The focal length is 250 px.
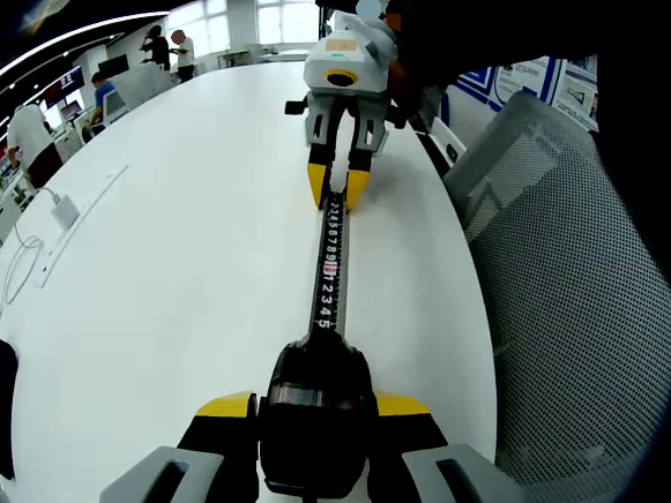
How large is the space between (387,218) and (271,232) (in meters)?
0.124

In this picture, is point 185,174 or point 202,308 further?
point 185,174

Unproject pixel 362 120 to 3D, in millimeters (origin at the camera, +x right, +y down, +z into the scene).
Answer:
(28, -134, 225)

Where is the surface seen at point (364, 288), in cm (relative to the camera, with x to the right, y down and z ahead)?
(2.4, 3.1, 20.5)

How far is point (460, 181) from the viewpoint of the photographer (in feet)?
1.089

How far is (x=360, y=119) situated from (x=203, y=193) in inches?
8.23

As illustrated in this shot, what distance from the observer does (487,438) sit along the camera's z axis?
0.123m

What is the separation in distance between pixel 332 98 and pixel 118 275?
300 millimetres

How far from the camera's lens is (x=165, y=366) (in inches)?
5.66

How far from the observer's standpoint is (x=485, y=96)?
1.436 metres

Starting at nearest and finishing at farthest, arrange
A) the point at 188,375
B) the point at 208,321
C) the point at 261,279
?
1. the point at 188,375
2. the point at 208,321
3. the point at 261,279

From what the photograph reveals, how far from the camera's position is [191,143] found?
1.253 feet

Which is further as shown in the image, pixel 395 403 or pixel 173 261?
pixel 173 261

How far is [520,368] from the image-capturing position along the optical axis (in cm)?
16.2

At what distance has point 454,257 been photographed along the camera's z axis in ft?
0.779

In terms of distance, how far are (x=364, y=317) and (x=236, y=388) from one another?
11.2 cm

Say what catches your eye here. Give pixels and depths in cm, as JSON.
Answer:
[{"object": "blade", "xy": [329, 265], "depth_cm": 21.2}, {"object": "case", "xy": [314, 415], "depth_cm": 7.6}]

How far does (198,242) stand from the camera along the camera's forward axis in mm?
225
